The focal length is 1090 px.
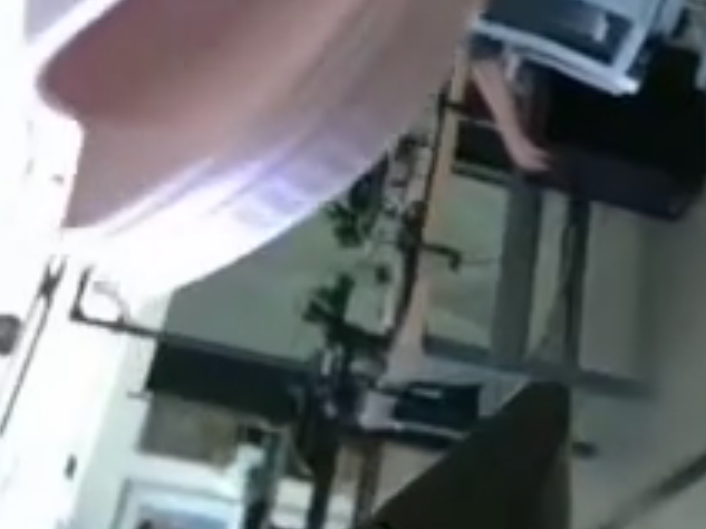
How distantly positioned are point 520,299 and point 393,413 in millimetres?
650

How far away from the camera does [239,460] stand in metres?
4.727

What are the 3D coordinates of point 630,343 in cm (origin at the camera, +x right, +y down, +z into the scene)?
(104.6, 30.0, 400.9)

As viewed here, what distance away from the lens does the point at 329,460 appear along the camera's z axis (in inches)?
169.29

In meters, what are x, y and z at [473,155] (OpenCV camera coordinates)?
(0.457, -0.408, 4.087)

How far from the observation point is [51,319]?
4807 millimetres

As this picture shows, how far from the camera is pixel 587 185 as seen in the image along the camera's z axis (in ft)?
12.311

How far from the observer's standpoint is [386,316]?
13.119 feet

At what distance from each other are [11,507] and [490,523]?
5.005 m

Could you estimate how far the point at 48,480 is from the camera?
480.1 cm

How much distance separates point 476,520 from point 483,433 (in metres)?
0.017

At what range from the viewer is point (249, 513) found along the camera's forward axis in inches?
184.85

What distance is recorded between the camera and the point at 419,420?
413.0cm

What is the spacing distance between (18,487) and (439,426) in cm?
179.8

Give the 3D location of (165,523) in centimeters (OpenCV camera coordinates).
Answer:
(-72.9, 106.0, 475.7)

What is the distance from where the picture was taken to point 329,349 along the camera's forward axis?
4121 mm
